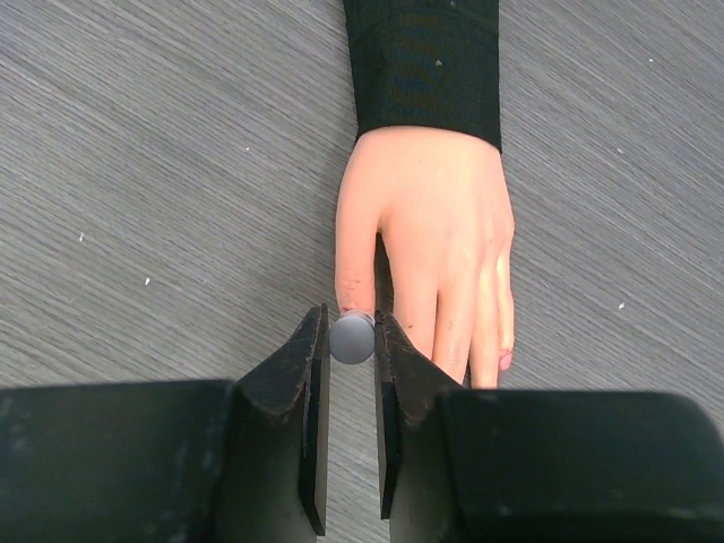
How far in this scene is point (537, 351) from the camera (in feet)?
0.768

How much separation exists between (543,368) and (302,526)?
19.2cm

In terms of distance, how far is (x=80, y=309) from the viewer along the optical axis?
194mm

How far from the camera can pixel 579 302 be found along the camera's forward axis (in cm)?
24.1

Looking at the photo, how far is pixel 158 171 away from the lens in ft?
0.673

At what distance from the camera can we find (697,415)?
0.109 ft

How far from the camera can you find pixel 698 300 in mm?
257

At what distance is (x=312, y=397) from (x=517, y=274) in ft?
0.601

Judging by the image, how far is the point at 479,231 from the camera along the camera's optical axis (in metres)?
0.192

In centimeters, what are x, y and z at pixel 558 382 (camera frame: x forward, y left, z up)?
(23.5, -10.4, -6.0)

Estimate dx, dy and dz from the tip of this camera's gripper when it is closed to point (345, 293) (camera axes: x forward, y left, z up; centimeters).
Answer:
(4.2, 0.5, 0.8)

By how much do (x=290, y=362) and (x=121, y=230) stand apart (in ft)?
0.472

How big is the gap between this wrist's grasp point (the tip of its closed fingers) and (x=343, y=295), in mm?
43

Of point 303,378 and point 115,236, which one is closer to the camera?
point 303,378

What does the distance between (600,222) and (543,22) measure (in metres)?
0.120

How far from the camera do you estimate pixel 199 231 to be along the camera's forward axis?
0.677 feet

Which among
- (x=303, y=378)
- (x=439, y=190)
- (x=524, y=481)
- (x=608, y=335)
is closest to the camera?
(x=524, y=481)

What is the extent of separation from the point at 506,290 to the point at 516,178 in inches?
2.72

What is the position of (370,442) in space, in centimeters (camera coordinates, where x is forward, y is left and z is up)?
(21.3, -0.3, -8.3)

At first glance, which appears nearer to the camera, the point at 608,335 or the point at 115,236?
the point at 115,236

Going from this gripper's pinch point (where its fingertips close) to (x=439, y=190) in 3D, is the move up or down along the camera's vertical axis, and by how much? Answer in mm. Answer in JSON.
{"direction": "up", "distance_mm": 52}

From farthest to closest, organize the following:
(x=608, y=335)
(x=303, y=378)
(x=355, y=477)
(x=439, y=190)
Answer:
(x=608, y=335) > (x=355, y=477) > (x=439, y=190) > (x=303, y=378)

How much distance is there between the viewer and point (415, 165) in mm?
185

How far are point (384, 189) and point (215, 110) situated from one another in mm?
95

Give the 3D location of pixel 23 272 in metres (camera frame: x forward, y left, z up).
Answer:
(0.190, 0.148, 0.000)

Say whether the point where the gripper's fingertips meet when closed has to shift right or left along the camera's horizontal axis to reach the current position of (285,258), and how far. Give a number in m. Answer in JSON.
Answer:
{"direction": "left", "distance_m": 0.035}
